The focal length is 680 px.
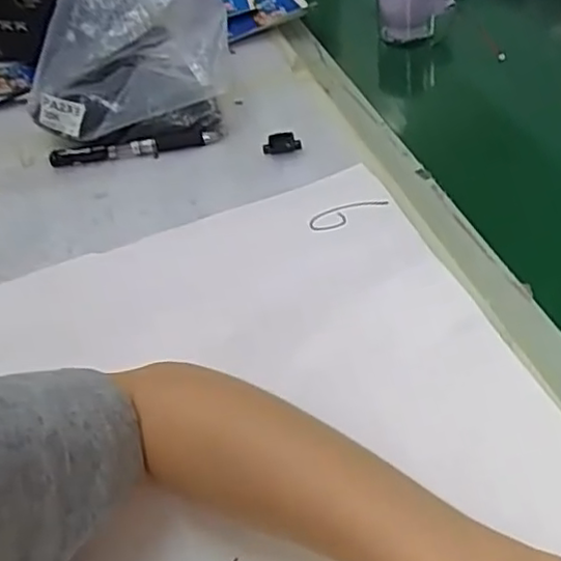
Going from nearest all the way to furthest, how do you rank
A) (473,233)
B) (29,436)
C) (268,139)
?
(29,436)
(473,233)
(268,139)

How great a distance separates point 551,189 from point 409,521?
55.8cm

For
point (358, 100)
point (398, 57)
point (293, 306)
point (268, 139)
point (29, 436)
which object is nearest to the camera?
point (29, 436)

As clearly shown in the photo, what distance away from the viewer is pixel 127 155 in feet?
1.89

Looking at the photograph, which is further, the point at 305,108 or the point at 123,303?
the point at 305,108

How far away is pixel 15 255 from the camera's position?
510 millimetres

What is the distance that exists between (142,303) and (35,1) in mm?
367

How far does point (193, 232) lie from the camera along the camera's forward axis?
48.7cm

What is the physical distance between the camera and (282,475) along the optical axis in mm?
260

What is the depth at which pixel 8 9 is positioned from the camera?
2.323 feet

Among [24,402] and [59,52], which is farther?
[59,52]

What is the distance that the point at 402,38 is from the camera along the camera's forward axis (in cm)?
69.0

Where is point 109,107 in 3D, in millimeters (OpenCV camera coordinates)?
(-133, -136, 577)

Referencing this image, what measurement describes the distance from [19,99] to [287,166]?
290 millimetres

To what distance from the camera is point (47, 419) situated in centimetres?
26.9

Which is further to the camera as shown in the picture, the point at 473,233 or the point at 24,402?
the point at 473,233

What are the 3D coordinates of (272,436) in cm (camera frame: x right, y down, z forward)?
(-0.3, 6.2, 27.0)

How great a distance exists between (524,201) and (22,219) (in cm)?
48.2

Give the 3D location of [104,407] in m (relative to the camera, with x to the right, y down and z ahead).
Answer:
(-0.070, 0.052, 0.287)

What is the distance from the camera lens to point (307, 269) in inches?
17.37

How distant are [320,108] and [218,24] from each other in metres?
0.10

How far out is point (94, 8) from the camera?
0.57 meters
